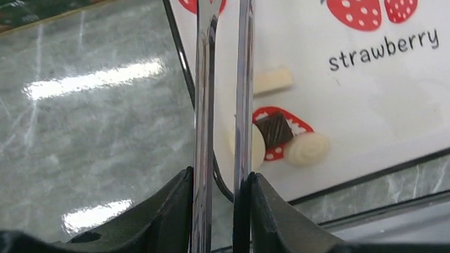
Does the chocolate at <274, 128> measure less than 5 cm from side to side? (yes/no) yes
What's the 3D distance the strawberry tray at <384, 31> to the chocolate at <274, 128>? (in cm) approx 13.5 cm
